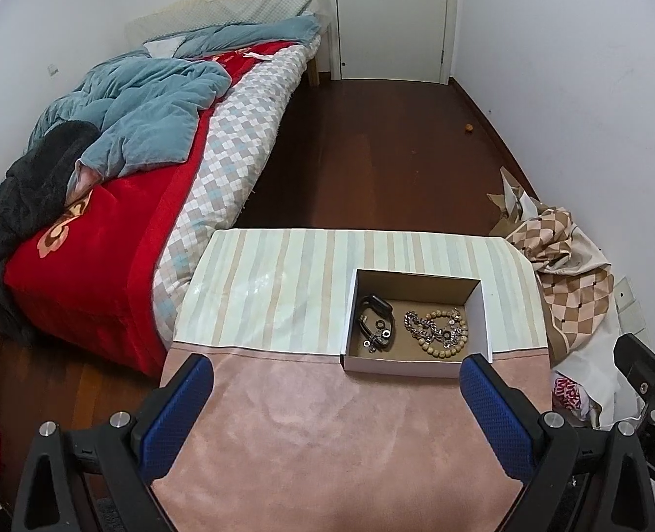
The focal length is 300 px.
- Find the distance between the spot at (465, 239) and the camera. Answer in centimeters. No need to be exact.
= 49
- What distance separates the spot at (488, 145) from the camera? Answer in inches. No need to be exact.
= 57
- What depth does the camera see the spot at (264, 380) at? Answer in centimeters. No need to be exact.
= 38
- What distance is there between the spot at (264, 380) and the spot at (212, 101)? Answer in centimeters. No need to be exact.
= 80
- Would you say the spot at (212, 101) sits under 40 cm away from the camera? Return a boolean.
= false
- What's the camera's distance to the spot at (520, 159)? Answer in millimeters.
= 1187
